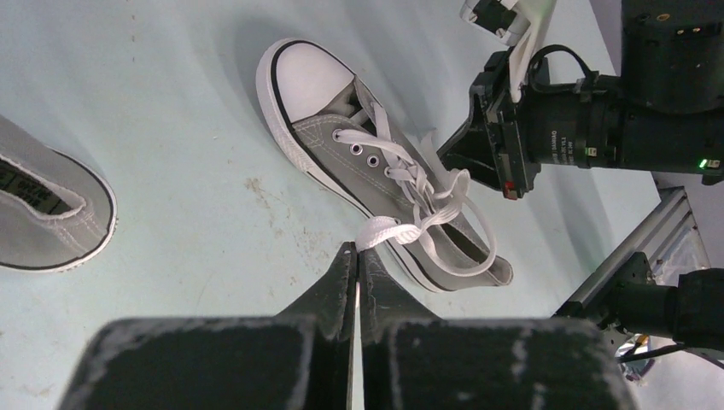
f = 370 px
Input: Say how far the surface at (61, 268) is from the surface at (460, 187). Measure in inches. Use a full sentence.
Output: In the real scene, the surface at (61, 268) and the surface at (460, 187) are separated by 10.3 in, point to point.
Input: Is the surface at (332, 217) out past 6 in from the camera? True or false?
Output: True
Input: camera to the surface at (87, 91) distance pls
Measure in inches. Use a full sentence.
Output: The distance between the lens and the surface at (87, 91) is 9.1 in.
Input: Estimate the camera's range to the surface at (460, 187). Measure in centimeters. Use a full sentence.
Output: From the viewpoint of this photo, the surface at (460, 187) is 29.0 cm away.
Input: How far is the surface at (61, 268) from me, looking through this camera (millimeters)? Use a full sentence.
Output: In this image, the depth of the surface at (61, 268) is roughly 196 mm.
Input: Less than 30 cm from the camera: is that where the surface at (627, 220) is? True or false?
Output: False
